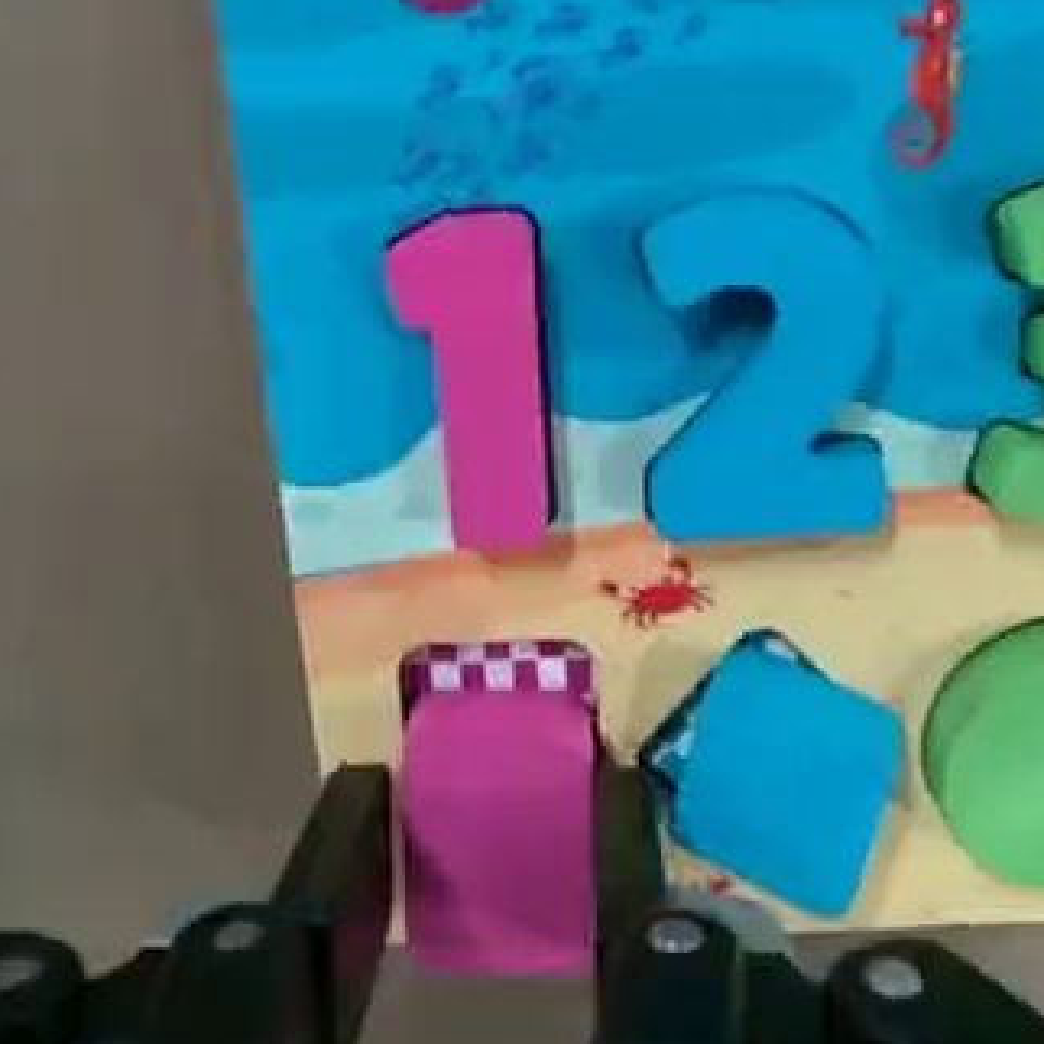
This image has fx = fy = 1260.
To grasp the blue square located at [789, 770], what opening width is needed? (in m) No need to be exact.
About 0.03 m, judging by the image.
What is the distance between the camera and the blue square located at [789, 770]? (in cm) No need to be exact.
Looks like 15 cm.
